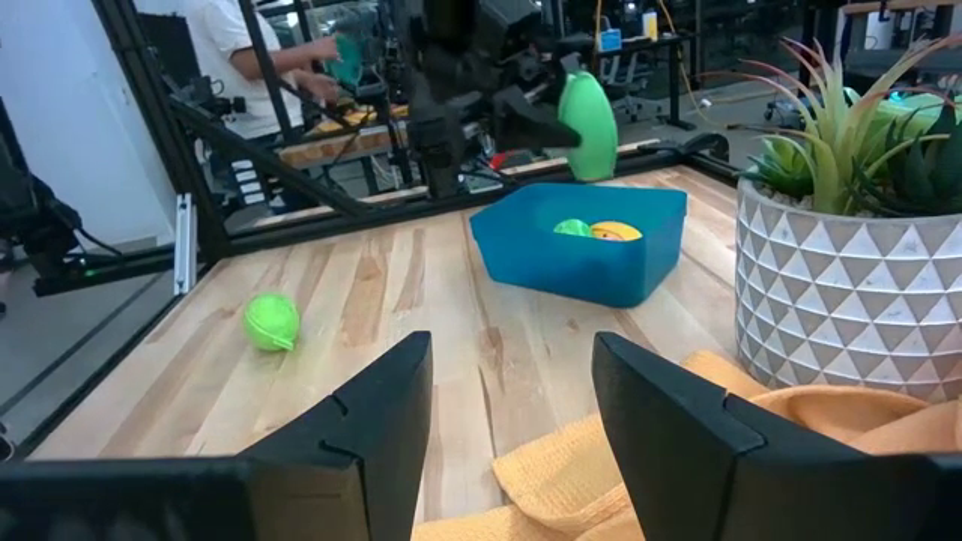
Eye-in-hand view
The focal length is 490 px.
Input: If this image were projected onto a see-through screen, is the lime toy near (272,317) on the right or left for viewers on the projector's side?
Output: left
Input: If you had to point to where the lime toy isn't, would you point left or right of centre?
Output: right
